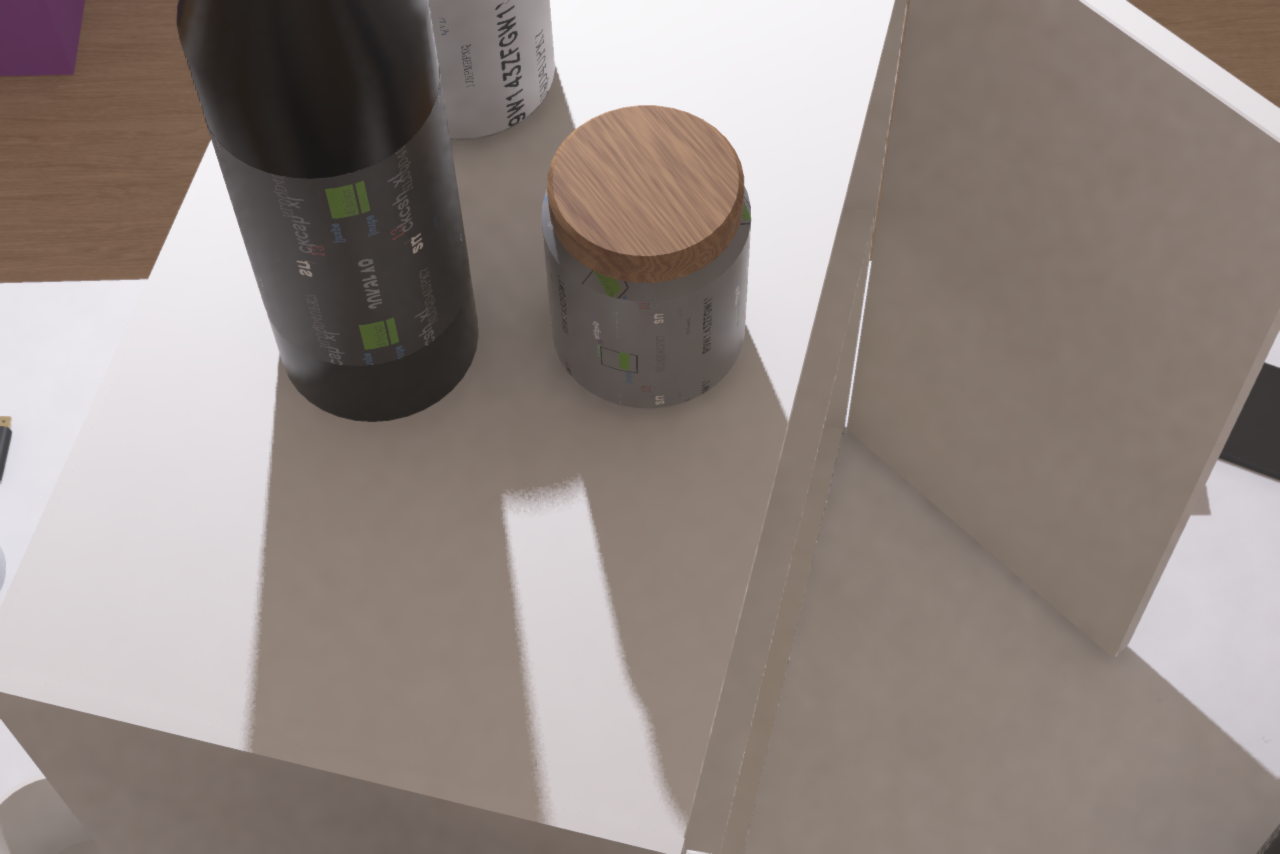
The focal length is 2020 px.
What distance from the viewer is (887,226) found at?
3.589 ft

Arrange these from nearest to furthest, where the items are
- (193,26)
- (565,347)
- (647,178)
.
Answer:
(193,26)
(647,178)
(565,347)

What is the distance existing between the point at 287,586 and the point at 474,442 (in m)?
0.087

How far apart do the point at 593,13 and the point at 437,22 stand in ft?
0.380

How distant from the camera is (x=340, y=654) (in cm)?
70.8

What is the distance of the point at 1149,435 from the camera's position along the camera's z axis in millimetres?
1026

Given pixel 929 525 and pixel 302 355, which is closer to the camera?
pixel 302 355

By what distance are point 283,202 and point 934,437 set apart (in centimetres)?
64.4

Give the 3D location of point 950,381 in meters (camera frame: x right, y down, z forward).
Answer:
(0.177, -0.026, 1.150)

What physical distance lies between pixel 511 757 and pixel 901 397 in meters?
0.573

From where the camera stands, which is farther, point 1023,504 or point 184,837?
point 1023,504

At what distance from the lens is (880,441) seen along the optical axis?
49.95 inches

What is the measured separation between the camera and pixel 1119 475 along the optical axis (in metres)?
1.074

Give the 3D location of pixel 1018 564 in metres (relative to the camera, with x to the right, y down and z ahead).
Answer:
(0.230, 0.084, 1.230)

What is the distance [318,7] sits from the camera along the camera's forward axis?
577 millimetres

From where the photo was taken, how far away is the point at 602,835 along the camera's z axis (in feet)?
2.208

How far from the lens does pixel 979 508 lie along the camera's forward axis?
4.012ft
